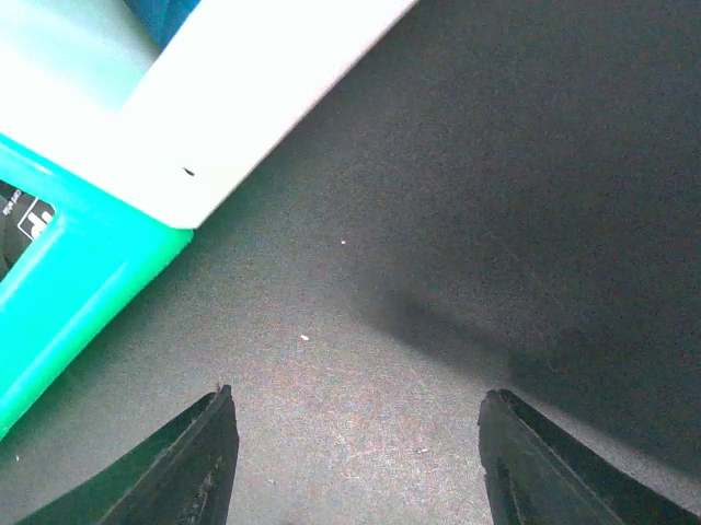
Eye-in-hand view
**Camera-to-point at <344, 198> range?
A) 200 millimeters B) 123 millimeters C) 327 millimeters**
B

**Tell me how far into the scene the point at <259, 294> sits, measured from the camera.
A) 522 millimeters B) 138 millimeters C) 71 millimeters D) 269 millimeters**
B

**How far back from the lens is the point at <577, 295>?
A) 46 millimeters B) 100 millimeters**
B

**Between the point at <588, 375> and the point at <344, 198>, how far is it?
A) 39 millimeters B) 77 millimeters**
B

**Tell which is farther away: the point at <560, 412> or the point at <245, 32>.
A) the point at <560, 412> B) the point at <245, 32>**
A

